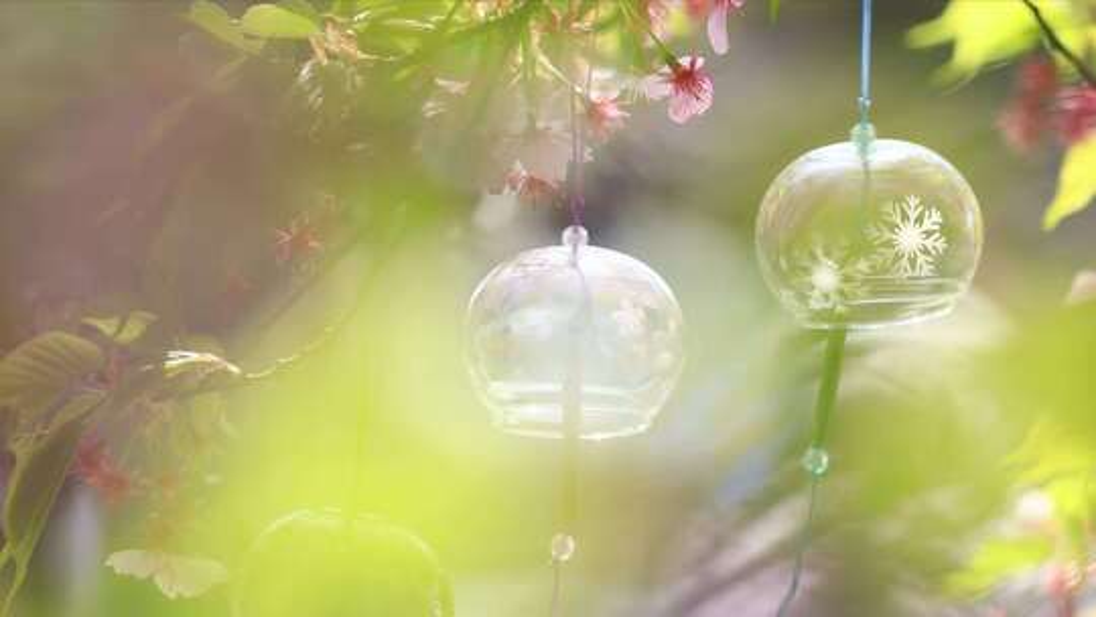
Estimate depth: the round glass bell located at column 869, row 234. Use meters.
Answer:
0.734 meters
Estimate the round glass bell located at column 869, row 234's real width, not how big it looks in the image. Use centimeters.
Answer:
7.9 centimeters
